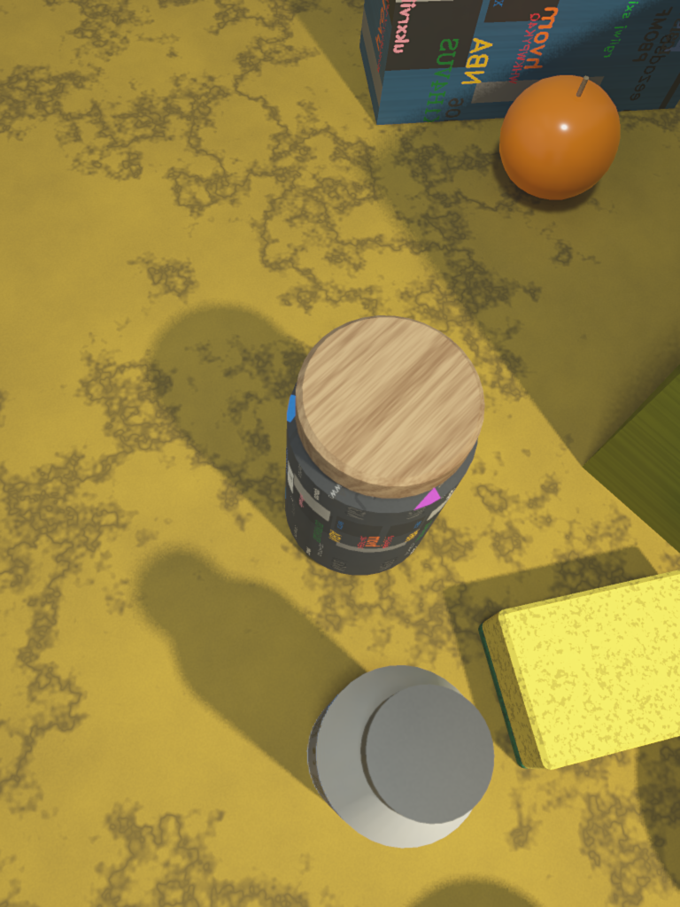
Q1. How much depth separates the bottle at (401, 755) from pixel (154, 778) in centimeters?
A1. Approximately 11.7 centimetres.

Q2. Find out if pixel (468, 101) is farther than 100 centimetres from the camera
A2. No.

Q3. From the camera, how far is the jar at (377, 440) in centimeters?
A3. Approximately 22.3 centimetres.

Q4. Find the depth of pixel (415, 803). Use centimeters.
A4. Approximately 16.7 centimetres.

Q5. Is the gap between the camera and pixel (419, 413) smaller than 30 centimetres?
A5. Yes.

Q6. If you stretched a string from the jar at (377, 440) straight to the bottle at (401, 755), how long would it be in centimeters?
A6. Approximately 9.0 centimetres.

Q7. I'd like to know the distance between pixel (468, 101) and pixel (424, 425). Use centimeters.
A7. Approximately 27.1 centimetres.

